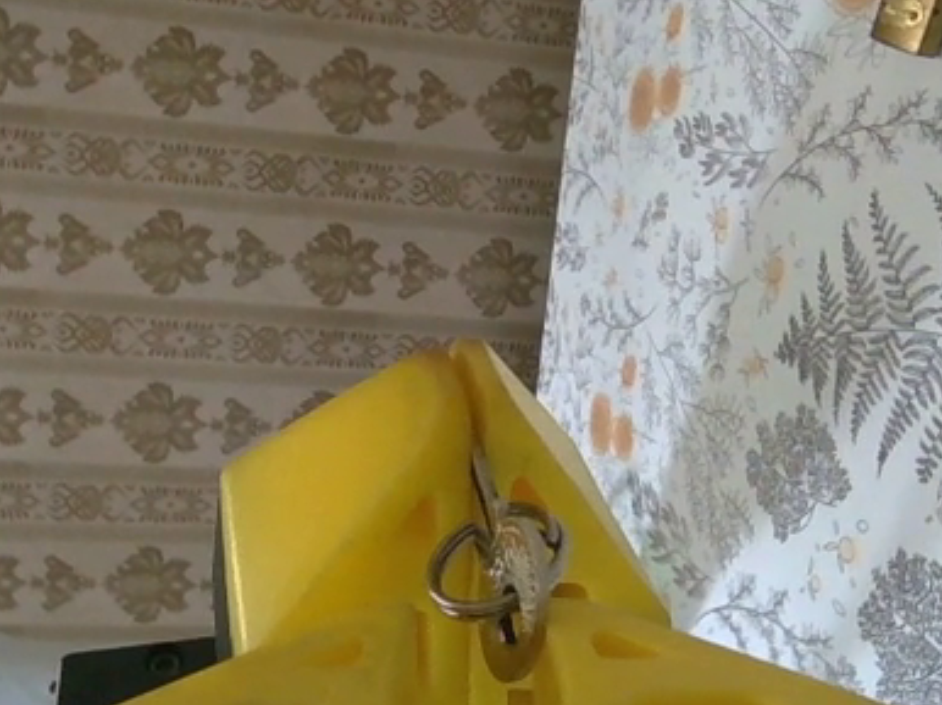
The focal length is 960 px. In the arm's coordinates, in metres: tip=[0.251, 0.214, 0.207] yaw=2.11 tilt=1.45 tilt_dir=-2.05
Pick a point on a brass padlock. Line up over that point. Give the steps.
Brass padlock: pixel (921, 1)
Spot straight below the gripper: (475, 642)
Gap right in the picture ≈ -0.081 m, after correcting for the viewing angle (in raw pixels, the point is right of the landing spot)
Gap up in the picture ≈ 0.225 m
Picture right, in the arm's axes = (cos(yaw), sin(yaw)) = (cos(2.11), sin(2.11)) = (-0.513, 0.858)
Picture up, in the arm's axes = (-sin(yaw), cos(yaw)) = (-0.858, -0.513)
Move = gap right × picture right + gap up × picture up = -0.081 × (-0.513, 0.858) + 0.225 × (-0.858, -0.513) = (-0.151, -0.185) m
Goal = tip + move = (0.251, 0.214) + (-0.151, -0.185) = (0.100, 0.029) m
Distance to move = √((-0.151)² + (-0.185)²) = 0.239 m
Lined up before the move (within 0.02 m)? 0.239 ≥ 0.02, so no
